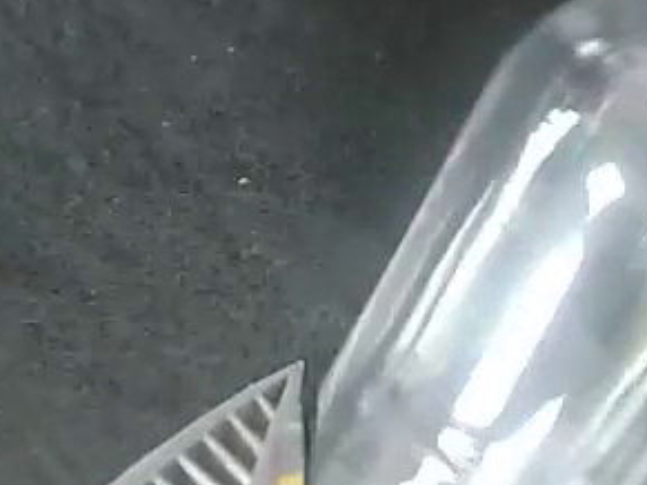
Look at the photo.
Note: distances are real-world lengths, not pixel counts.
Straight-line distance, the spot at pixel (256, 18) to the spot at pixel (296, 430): 5.9 centimeters.
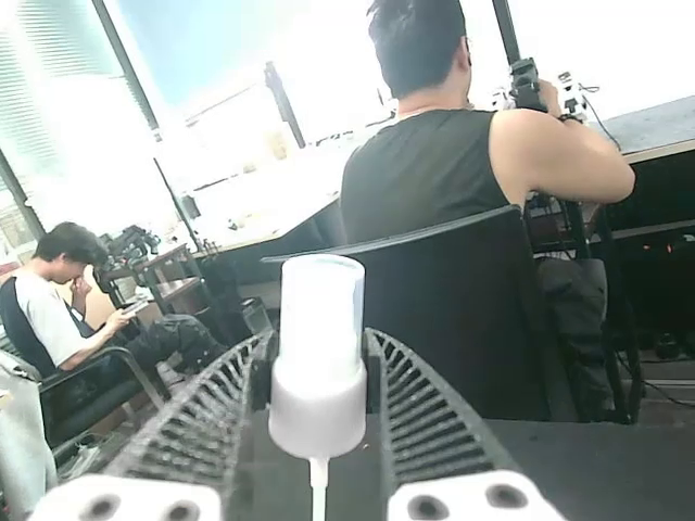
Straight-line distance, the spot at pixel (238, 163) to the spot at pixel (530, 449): 250.9 centimeters.
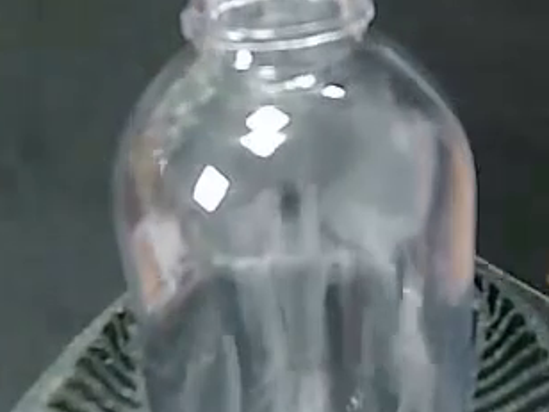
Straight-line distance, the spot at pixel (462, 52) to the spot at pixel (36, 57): 14.7 centimeters.
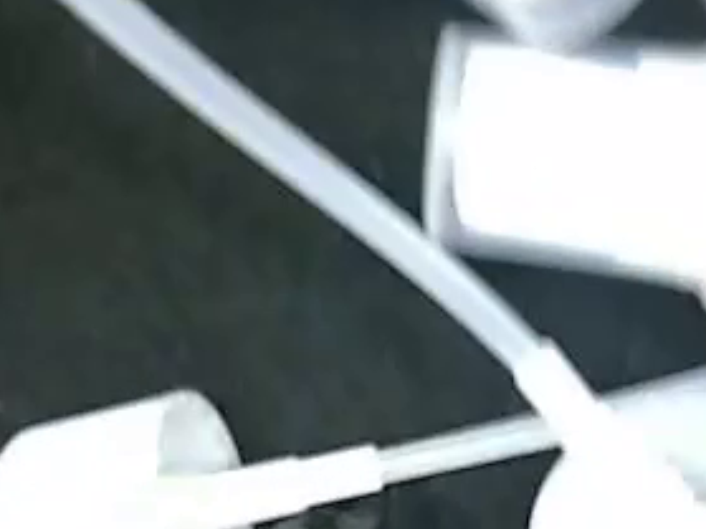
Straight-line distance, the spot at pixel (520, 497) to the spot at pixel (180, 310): 4.3 centimeters.
